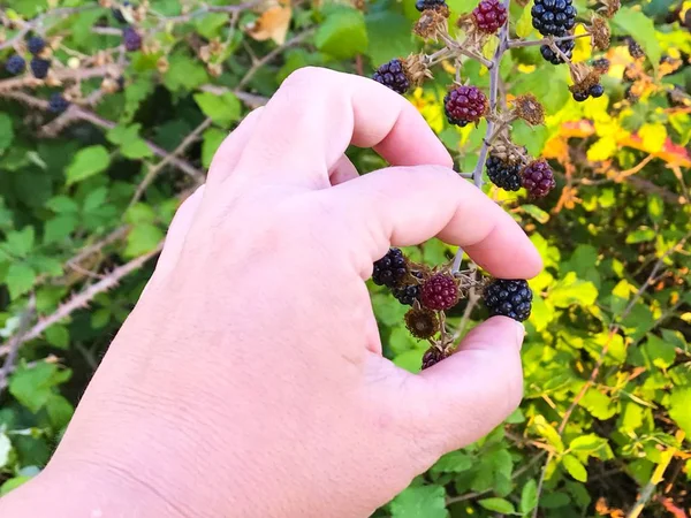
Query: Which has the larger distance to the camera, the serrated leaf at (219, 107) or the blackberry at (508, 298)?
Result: serrated leaf
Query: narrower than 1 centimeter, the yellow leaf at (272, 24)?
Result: No
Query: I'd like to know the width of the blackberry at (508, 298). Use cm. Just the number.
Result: 1.7
